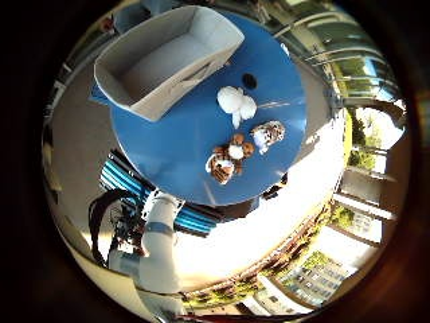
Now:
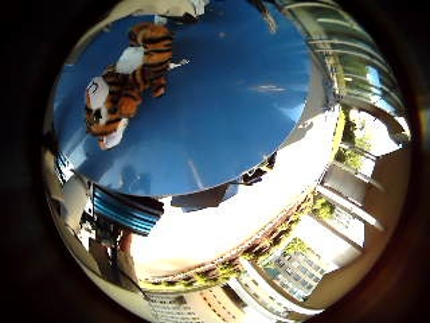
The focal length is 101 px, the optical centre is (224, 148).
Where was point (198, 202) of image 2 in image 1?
[234, 213]
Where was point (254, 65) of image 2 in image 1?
hidden
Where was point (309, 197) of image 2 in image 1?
[327, 207]
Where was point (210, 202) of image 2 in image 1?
[241, 214]
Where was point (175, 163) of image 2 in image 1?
[241, 187]
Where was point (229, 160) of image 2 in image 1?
[262, 183]
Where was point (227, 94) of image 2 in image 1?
hidden
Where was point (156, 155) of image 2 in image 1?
[234, 184]
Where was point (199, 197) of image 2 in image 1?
[234, 210]
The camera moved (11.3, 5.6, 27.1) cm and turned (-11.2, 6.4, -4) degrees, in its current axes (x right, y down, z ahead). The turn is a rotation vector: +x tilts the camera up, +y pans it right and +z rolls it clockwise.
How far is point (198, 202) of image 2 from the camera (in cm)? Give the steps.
Same point in image 1: (234, 213)
Lens distortion: too large to triangulate
Depth ≈ 59.1 cm
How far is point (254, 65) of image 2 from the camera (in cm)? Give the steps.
Same point in image 1: hidden, so can't triangulate
Depth ≈ 19.4 cm
